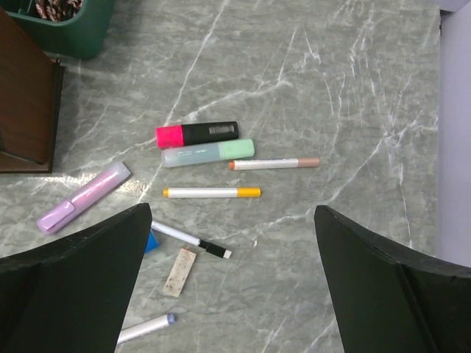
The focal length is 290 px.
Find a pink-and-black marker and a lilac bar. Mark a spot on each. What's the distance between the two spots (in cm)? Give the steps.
Pink-and-black marker: at (174, 136), depth ≈ 36.4 cm
Lilac bar: at (108, 179), depth ≈ 34.8 cm
Gap across the image ≈ 9.3 cm
Depth gap = 36.4 - 34.8 = 1.6 cm
Distance = √(gap across the image² + depth gap²) = √(9.3² + 1.6²) = 9.4 cm
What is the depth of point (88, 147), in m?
0.36
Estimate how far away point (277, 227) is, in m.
0.38
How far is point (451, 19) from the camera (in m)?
0.49
